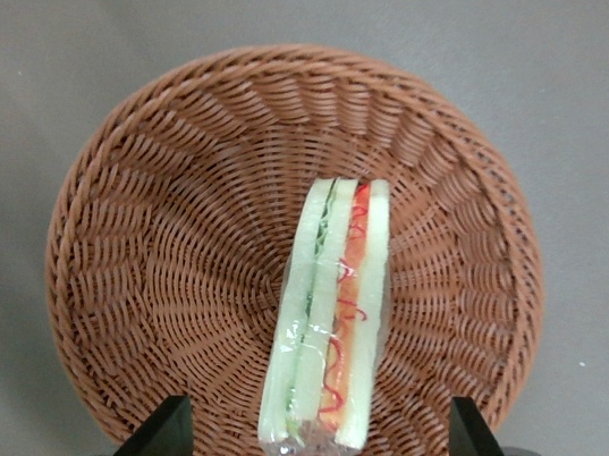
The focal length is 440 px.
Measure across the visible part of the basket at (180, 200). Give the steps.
True size ≈ 29.1 cm
Edge pixels: (48, 283), (540, 283)
Size in pixels = 540 - 48 = 492 px
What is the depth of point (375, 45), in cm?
28.0
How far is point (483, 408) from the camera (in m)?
0.268
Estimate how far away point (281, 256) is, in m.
0.294
